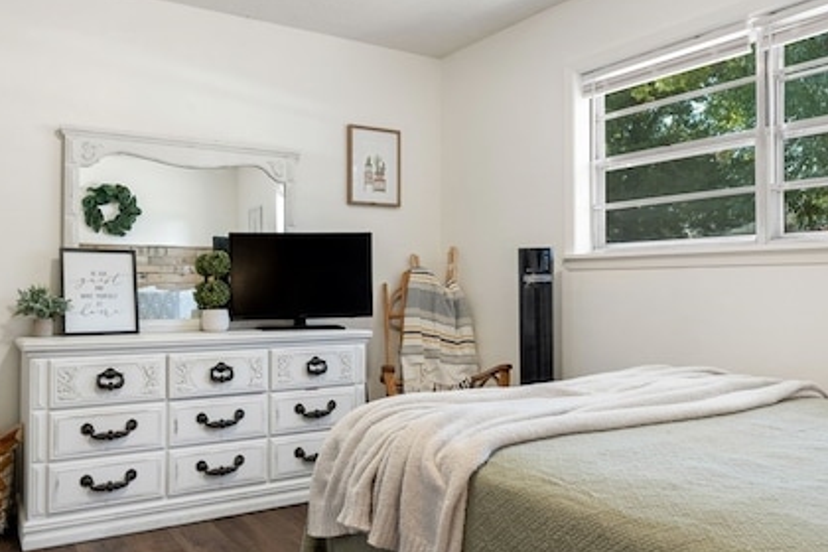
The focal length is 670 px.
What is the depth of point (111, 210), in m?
3.209
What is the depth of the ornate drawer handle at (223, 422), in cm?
303.9
